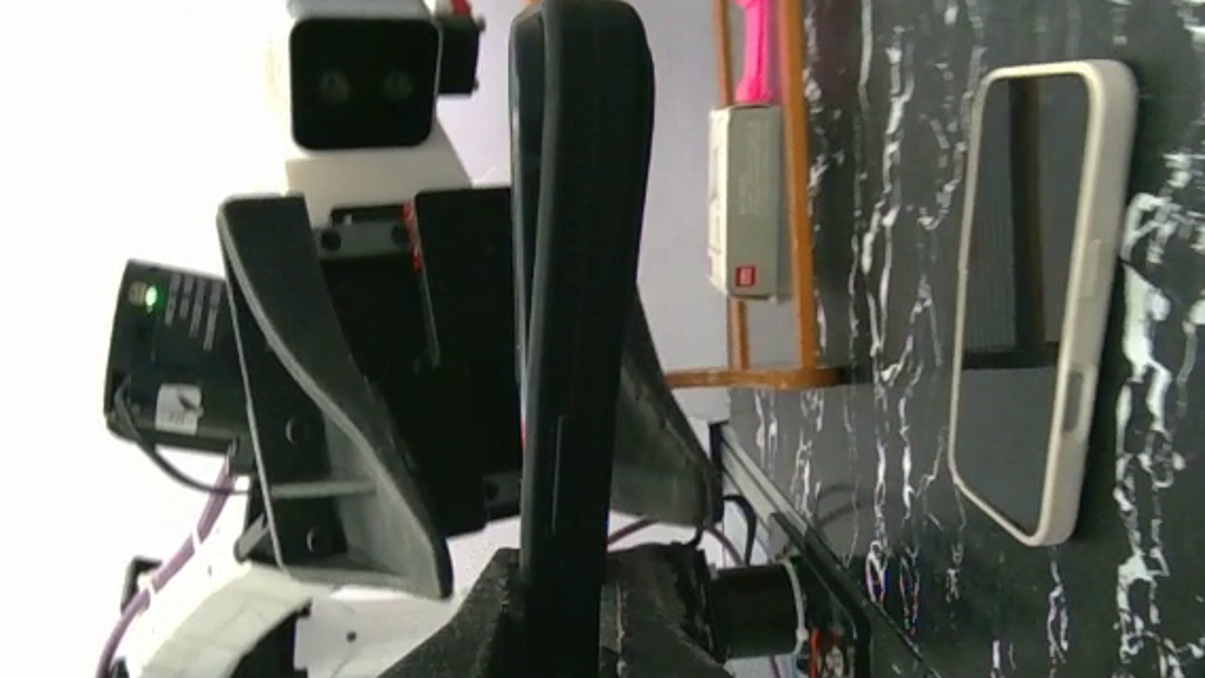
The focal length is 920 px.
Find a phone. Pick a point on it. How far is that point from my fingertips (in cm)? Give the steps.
Where the fingertips would meet: pixel (571, 569), depth: about 14.9 cm
Phone: pixel (1051, 134), depth: about 27.6 cm
Ahead = object depth - fingertip depth = 27.6 - 14.9 = 12.7 cm
Right of the fingertips: about 13.8 cm
Down from the fingertips: about -11.6 cm
Straight-line distance = sqrt(ahead^2 + right^2 + down^2) = sqrt(12.7^2 + 13.8^2 + (-11.6)^2) = 22.1 cm
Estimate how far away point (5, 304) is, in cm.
79.2
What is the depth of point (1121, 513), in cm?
27.6
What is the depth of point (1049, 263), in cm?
28.3
